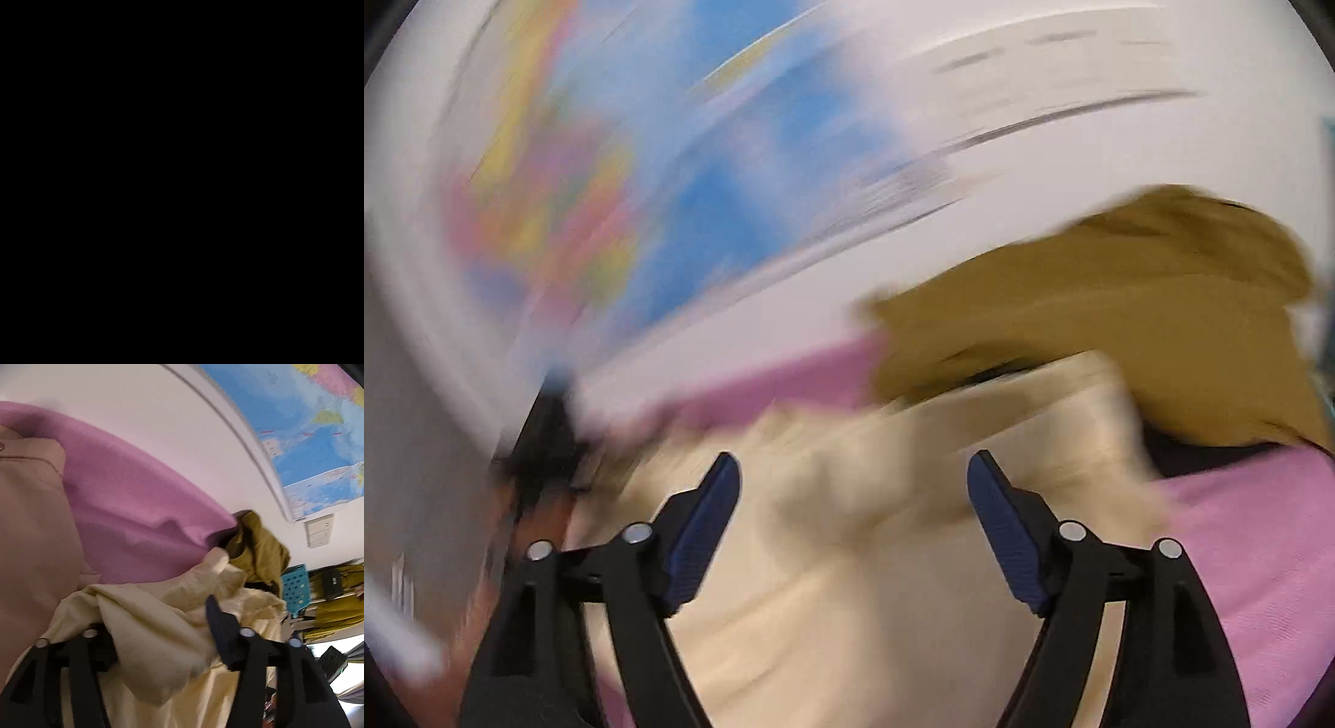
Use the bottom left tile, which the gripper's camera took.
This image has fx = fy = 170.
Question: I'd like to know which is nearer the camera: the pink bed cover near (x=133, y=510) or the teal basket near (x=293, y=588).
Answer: pink bed cover

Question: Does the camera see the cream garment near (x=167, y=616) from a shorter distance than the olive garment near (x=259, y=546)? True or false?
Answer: True.

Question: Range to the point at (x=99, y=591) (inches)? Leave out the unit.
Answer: 3.2

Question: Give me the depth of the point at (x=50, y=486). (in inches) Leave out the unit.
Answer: 3.8

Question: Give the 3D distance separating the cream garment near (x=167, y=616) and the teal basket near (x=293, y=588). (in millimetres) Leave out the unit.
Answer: 966

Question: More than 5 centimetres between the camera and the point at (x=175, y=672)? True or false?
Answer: True.

